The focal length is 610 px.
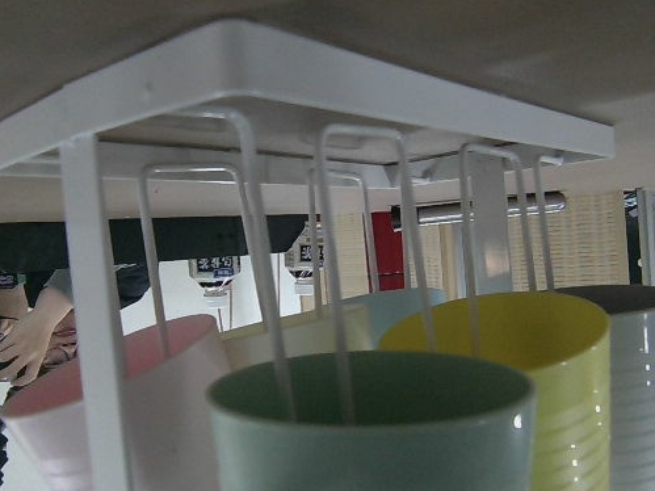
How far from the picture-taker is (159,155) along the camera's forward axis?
0.814ft

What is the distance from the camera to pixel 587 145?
0.829ft

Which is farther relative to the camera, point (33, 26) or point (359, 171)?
point (359, 171)

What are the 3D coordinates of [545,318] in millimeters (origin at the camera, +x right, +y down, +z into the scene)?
(79, 26, 220)

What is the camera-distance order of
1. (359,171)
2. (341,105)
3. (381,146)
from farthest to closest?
(359,171), (381,146), (341,105)

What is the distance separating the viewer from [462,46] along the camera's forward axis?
0.483 ft

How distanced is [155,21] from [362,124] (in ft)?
0.279

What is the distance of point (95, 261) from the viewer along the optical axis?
0.505ft

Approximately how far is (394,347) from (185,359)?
73 mm

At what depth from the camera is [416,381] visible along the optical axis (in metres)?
0.171

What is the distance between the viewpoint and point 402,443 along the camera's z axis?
114mm

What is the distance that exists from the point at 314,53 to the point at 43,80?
69 millimetres

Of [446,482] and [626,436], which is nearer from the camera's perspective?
[446,482]

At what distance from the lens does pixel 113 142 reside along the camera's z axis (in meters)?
0.231

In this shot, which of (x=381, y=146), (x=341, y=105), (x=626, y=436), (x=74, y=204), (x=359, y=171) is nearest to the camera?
(x=341, y=105)

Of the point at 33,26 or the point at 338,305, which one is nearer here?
the point at 33,26

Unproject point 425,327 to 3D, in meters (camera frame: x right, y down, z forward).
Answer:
(0.035, 0.029, 0.213)

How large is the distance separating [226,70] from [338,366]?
0.087 metres

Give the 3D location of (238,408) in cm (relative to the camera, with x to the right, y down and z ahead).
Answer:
(-2.3, 4.2, 15.8)

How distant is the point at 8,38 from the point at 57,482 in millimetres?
135

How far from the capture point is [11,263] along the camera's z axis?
570 mm

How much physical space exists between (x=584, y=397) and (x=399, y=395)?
5.3cm

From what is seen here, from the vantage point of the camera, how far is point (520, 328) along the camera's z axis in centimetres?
22.4
